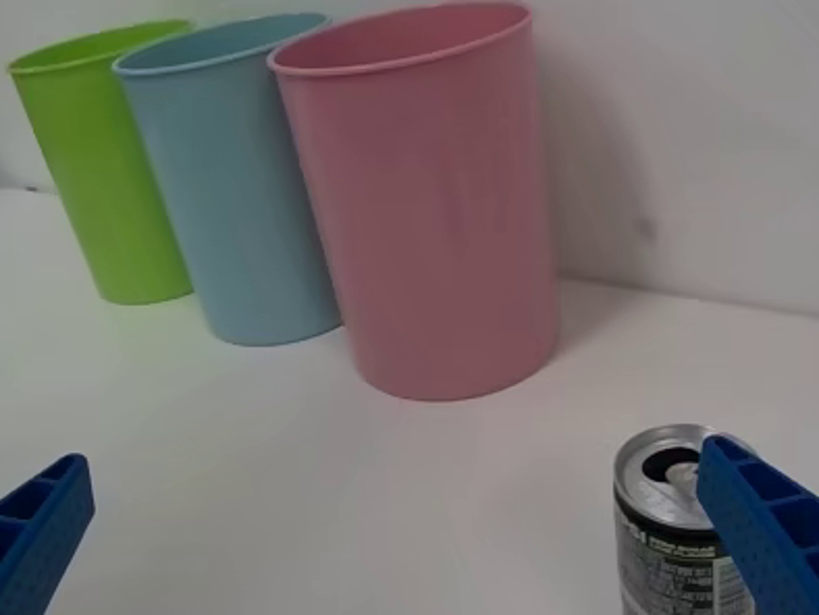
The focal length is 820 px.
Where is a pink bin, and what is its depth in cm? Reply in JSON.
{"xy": [425, 165], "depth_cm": 45.1}
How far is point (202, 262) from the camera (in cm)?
61.0
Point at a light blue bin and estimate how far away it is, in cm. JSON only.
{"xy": [221, 146], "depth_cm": 55.1}
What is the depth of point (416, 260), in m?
0.479
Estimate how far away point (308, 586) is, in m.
0.403
